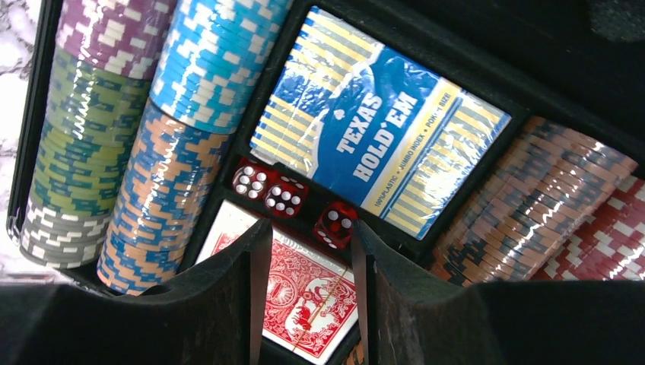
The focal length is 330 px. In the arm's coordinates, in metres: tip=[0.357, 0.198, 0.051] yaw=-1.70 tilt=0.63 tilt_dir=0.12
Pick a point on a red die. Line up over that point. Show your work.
Red die: at (332, 228)
Going straight down, the gripper lands at: (316, 220)
Offset right in the picture ≈ 0.008 m
Offset up in the picture ≈ -0.004 m
Picture right, in the arm's axes = (cos(yaw), sin(yaw)) = (cos(-1.70), sin(-1.70)) = (-0.129, -0.992)
Picture up, in the arm's axes = (-sin(yaw), cos(yaw)) = (0.992, -0.129)
Move = offset right × picture right + offset up × picture up = 0.008 × (-0.129, -0.992) + (-0.004) × (0.992, -0.129) = (-0.005, -0.007) m
Target = tip + move = (0.357, 0.198) + (-0.005, -0.007) = (0.352, 0.191) m
Distance to move = √((-0.005)² + (-0.007)²) = 0.009 m
Lined up to begin with (within 0.02 m)? 0.009 < 0.02, so yes
